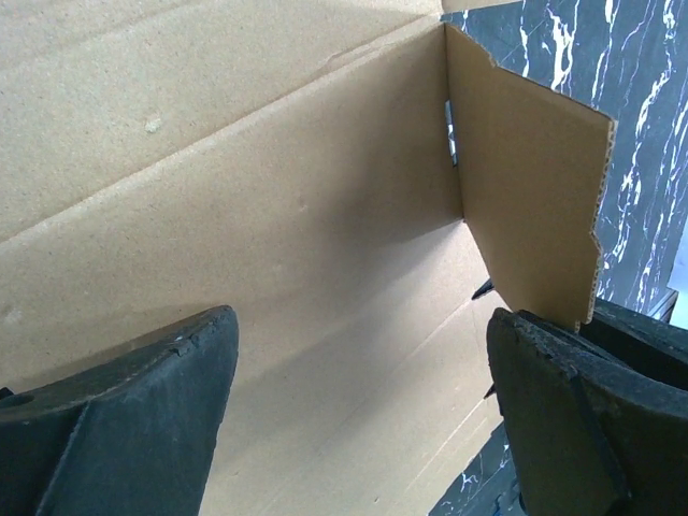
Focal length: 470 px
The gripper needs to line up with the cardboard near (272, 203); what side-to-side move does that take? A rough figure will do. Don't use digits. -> three centimetres to the left
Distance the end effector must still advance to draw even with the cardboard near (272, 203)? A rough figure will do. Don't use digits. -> three centimetres
